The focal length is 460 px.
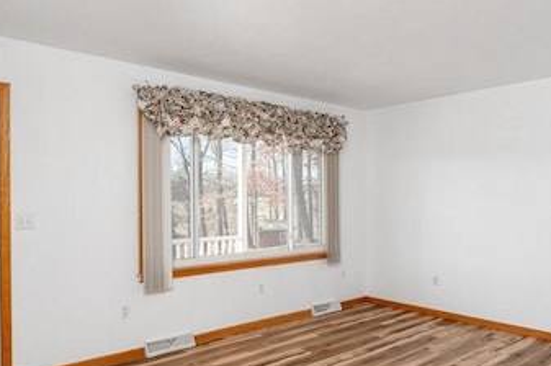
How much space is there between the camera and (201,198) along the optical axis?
4674 mm

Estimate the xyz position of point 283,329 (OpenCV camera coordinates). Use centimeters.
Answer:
(9, 159, 486)

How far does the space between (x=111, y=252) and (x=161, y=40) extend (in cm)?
180

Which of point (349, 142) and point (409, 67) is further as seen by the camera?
point (349, 142)

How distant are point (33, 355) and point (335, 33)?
3321 millimetres

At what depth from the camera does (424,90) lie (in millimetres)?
5145

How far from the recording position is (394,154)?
5.93 m

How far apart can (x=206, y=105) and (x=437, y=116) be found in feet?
9.15

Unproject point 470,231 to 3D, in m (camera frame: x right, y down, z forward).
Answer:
(2.21, 0.56, 5.12)

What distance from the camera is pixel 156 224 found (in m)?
4.12

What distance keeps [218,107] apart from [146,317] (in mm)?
2093

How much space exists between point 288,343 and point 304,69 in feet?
8.52

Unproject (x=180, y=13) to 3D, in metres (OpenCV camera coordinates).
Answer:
(-0.61, -1.08, 3.07)

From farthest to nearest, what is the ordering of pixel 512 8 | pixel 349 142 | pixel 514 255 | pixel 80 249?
pixel 349 142, pixel 514 255, pixel 80 249, pixel 512 8

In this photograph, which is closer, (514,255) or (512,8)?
(512,8)

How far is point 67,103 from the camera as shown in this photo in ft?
12.5

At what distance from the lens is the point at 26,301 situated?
350 centimetres

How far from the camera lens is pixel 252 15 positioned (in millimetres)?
3076

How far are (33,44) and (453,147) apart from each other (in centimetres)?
432

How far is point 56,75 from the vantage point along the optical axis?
3.78m

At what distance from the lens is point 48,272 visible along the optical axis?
11.9 feet

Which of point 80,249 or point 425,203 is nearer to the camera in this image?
point 80,249

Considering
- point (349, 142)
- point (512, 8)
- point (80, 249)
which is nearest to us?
point (512, 8)
